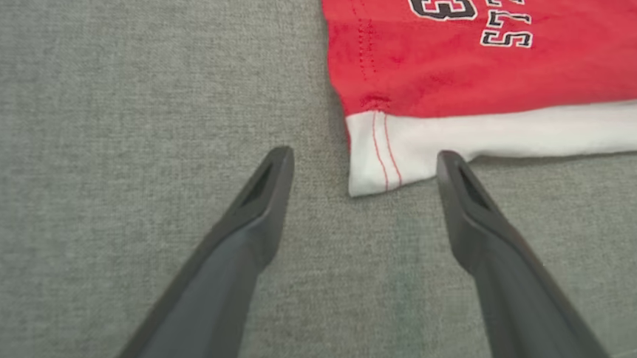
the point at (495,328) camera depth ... 0.068 m
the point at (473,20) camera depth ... 0.144 m
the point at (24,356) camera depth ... 0.096 m
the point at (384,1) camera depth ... 0.141 m
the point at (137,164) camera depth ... 0.111 m
